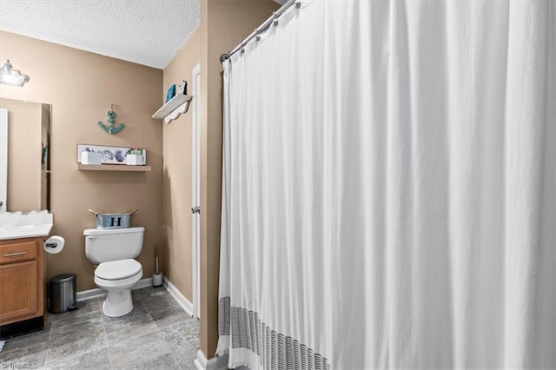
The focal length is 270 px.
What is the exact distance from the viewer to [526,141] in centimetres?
59

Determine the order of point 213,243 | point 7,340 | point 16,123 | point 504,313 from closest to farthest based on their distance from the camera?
point 504,313 < point 213,243 < point 7,340 < point 16,123

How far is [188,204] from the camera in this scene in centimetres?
271

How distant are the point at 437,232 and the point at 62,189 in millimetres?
3397

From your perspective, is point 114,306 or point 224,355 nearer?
point 224,355

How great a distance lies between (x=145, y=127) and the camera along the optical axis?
325 cm

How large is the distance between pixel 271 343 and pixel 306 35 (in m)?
1.53

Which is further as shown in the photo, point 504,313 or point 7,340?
point 7,340

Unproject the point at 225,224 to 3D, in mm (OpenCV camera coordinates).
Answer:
(-346, 260, 1773)

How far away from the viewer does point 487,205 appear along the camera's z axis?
26.6 inches

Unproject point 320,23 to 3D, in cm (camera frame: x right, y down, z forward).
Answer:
(18, -70, 116)

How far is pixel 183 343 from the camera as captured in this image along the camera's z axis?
213 centimetres

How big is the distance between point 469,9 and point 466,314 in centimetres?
79

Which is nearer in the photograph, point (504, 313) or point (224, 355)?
point (504, 313)

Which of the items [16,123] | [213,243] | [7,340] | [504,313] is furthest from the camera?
[16,123]

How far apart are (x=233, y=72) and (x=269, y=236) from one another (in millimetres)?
1060

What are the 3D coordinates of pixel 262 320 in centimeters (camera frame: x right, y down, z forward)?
(-8, 75, 149)

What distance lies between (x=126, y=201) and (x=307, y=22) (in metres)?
2.87

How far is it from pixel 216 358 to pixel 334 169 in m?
1.58

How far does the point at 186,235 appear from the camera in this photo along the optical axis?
277cm

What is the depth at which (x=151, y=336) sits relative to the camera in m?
2.22

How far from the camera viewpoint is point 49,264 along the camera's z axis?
2775mm

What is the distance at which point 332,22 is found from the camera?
106cm
